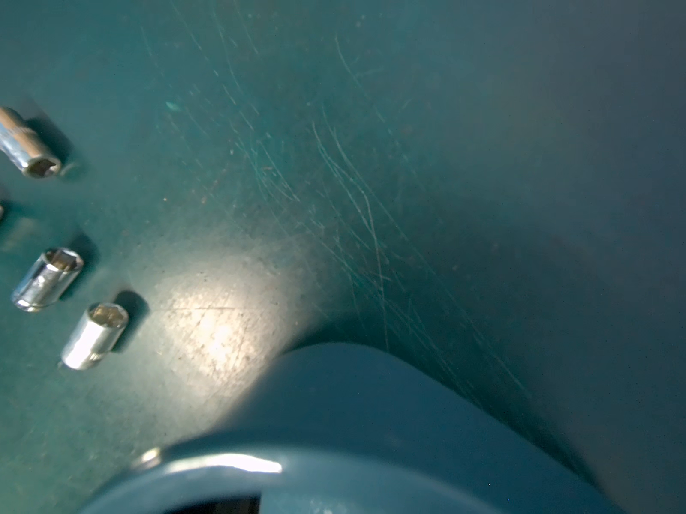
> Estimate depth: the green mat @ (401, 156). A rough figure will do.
about 10 centimetres
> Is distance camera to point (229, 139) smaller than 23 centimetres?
yes
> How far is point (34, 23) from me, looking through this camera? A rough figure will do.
about 10 centimetres
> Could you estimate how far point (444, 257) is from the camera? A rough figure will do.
about 10 centimetres
